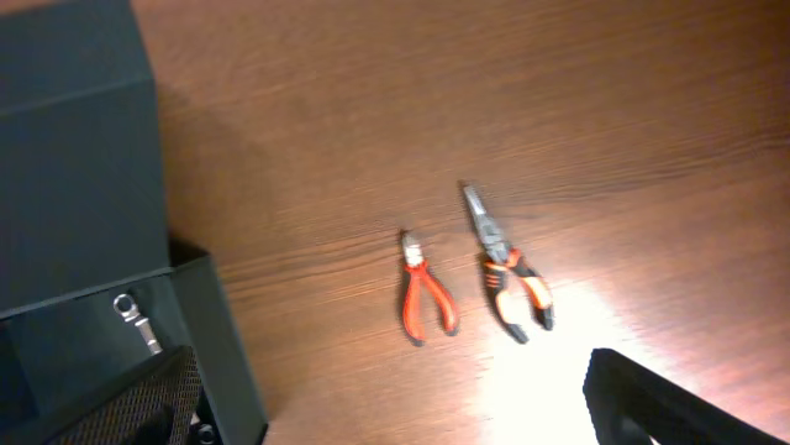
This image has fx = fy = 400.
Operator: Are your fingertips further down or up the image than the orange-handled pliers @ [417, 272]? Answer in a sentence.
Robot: In the image, the fingertips appear further down.
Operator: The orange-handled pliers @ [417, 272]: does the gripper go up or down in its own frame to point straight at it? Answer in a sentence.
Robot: Go down.
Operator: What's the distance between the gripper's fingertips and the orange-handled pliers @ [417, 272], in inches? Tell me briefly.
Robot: About 11.5 inches straight-line.
